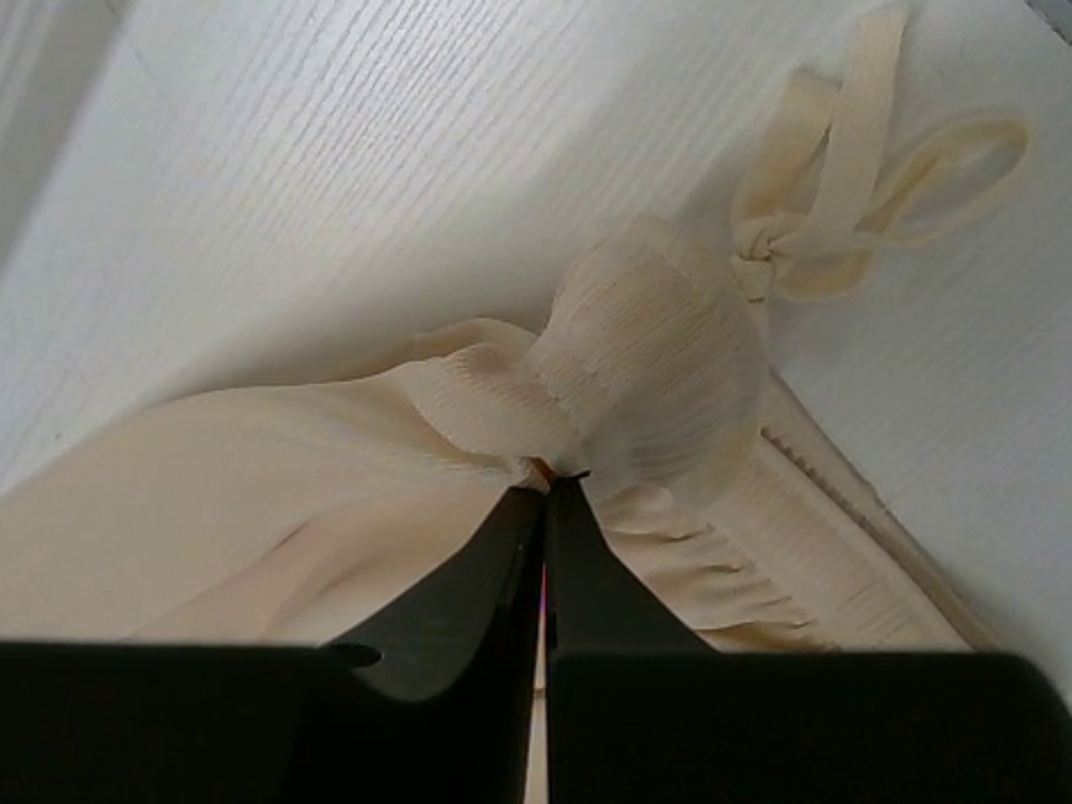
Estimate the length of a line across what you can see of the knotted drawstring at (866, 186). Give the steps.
Physical size ≈ 5.5 cm
Opposite edges: (788, 86), (914, 247)
Size in the image = √((914 - 788)² + (247 - 86)²) = 204 px
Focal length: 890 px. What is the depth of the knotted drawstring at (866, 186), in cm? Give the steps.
Depth = focal length · physical size / size in the image = 890 · 5.5 / 204 = 24.0 cm
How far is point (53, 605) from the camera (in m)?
0.330
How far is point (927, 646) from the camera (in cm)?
27.7
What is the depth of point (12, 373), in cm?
29.4
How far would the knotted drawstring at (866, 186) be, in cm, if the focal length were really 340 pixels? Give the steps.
Depth = focal length · physical size / size in the image = 340 · 5.5 / 204 = 9.2 cm
